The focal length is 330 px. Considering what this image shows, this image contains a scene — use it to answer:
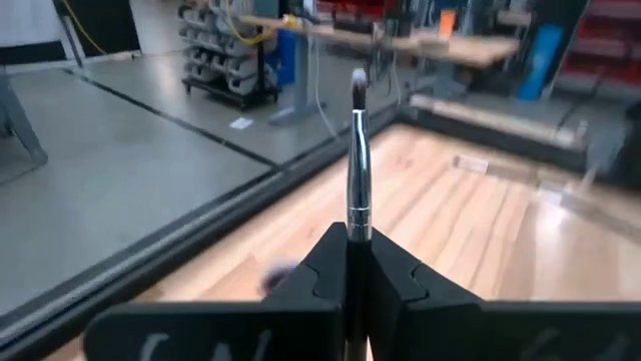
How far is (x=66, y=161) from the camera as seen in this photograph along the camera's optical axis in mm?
2066

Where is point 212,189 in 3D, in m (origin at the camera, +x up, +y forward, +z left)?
(-0.033, 1.902, 0.647)

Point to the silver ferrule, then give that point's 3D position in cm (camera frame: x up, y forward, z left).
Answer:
(358, 213), at (-0.8, 8.9, -1.0)

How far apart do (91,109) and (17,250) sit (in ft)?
5.706

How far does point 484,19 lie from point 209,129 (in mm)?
2093

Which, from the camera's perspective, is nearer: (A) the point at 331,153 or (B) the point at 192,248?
(B) the point at 192,248

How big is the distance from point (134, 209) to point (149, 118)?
4.084 ft

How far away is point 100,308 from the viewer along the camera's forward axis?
0.254 meters

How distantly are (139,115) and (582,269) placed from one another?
10.087 ft

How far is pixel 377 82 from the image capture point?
1.941 m

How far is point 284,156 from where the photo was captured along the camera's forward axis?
224.3cm

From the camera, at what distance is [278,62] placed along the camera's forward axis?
313.1 centimetres

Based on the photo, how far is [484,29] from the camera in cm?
208.1

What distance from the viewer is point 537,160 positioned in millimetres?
509

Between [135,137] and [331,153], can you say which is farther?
[135,137]

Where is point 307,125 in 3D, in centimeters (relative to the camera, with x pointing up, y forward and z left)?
(47.6, 269.3, 12.5)

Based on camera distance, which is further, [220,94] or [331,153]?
[220,94]

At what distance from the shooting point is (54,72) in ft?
11.719
